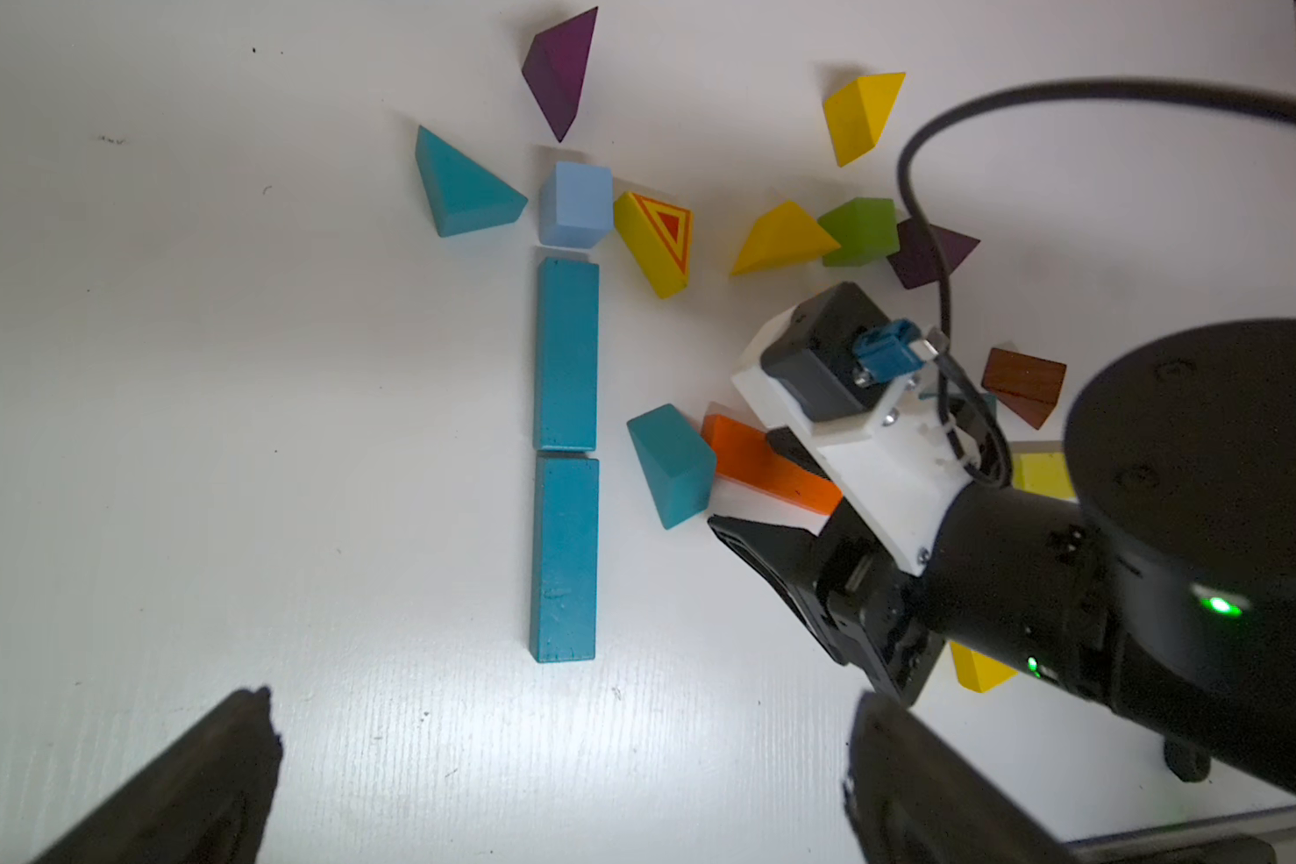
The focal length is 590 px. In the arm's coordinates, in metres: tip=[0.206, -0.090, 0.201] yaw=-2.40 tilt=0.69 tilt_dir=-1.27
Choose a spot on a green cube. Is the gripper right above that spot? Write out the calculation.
Green cube: pixel (858, 224)
Going straight down, the gripper lands at: (426, 566)
Error right in the picture ~ 0.234 m
Error up in the picture ~ 0.173 m
Picture right, in the arm's axes = (cos(yaw), sin(yaw)) = (cos(-2.40), sin(-2.40)) = (-0.737, -0.675)
Picture up, in the arm's axes = (-sin(yaw), cos(yaw)) = (0.675, -0.737)
Move = error right * picture right + error up * picture up = 0.234 * (-0.737, -0.675) + 0.173 * (0.675, -0.737) = (-0.056, -0.285) m
Goal = tip + move = (0.206, -0.090) + (-0.056, -0.285) = (0.150, -0.375) m
Length of the move = sqrt((-0.056)**2 + (-0.285)**2) = 0.290 m
Lined up (within 0.02 m)? 0.290 >= 0.02, so no
